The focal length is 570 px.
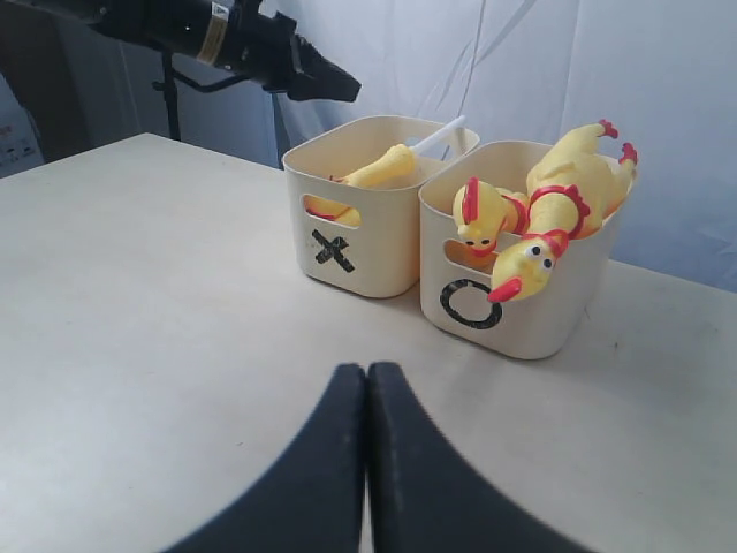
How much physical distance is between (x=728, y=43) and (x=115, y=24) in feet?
2.19

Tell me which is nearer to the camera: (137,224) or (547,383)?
(547,383)

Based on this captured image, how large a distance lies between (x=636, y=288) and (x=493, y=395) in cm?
27.3

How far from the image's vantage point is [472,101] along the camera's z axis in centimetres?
92.8

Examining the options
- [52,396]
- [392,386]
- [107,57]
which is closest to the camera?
[392,386]

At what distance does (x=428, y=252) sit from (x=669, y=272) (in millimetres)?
467

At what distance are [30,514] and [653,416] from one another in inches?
20.07

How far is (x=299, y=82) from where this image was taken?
526 millimetres

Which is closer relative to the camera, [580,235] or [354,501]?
[354,501]

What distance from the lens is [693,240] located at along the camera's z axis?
2.616ft

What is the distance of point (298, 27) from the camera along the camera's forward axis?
1099mm

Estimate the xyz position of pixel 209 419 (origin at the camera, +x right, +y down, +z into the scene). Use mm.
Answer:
(-138, 147, 500)

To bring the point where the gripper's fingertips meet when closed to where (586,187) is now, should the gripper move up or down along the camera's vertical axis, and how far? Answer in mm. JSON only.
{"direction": "up", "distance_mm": 89}

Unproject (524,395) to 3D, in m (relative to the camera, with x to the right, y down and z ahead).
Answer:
(0.146, 0.132, 0.526)

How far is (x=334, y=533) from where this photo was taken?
0.06 meters

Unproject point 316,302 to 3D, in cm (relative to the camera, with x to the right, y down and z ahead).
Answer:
(-5.8, 5.8, 65.4)

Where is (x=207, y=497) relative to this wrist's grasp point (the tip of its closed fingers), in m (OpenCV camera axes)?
(-0.120, 0.154, 0.314)

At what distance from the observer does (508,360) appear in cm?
56.9

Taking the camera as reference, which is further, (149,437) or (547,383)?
(547,383)

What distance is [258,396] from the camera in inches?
20.62

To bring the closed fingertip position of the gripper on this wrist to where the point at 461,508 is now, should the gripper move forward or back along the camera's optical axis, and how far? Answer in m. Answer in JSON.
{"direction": "back", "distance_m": 0.053}

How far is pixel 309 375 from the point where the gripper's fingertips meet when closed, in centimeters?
44.2

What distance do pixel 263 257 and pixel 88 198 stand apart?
0.35 meters

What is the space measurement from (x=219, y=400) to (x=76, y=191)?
576 millimetres

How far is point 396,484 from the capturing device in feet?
0.24

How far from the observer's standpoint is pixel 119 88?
63.08 inches

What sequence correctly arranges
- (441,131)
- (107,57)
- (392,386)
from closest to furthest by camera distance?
(392,386) → (441,131) → (107,57)
